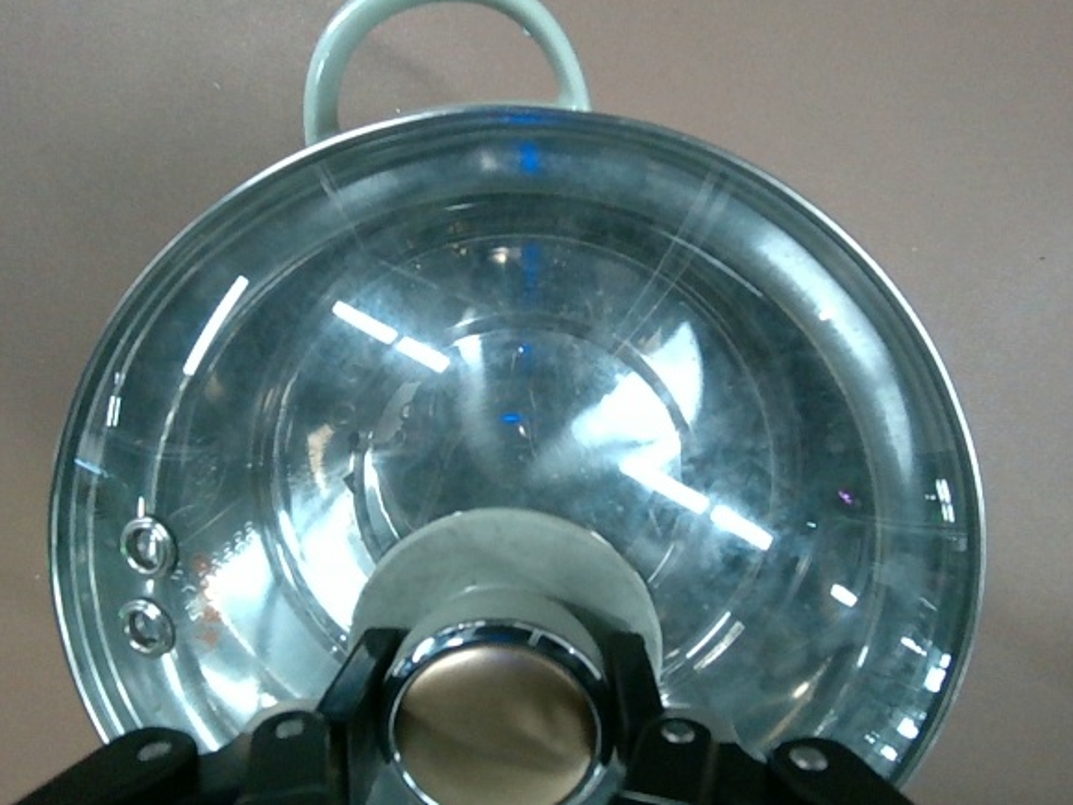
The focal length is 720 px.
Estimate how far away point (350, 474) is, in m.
0.220
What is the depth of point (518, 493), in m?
0.228
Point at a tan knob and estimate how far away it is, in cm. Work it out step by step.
Location: (498, 717)
Edges: (391, 739), (597, 726)
Apparent span = sqrt((597 - 391)^2 + (739 - 726)^2) = 206 px
Actual span ≈ 3.9 cm
Distance = focal length * actual span / apparent span = 720 * 3.9 / 206 = 13.6 cm
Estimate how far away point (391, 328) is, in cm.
20.5
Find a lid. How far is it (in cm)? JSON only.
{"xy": [505, 400], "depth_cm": 22.1}
